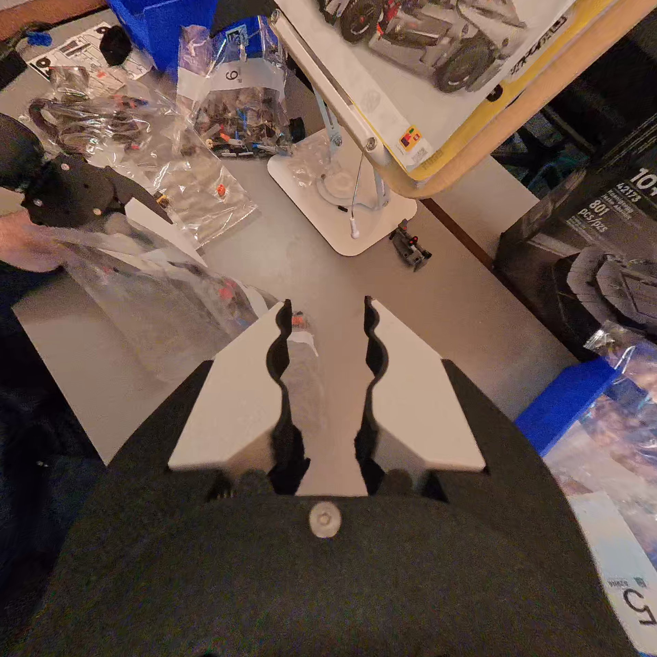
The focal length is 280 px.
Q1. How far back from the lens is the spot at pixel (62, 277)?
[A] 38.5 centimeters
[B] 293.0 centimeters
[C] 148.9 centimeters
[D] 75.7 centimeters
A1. A

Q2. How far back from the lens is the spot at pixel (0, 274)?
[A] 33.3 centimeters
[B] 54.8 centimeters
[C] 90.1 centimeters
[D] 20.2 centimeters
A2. A

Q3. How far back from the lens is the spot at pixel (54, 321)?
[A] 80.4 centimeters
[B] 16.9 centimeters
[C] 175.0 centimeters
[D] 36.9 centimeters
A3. D

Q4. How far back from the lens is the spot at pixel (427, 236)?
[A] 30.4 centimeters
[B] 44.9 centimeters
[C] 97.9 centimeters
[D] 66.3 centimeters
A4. B

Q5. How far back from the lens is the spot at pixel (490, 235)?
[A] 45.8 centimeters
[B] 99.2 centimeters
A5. A

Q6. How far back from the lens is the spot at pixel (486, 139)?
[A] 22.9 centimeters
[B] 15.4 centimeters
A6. A

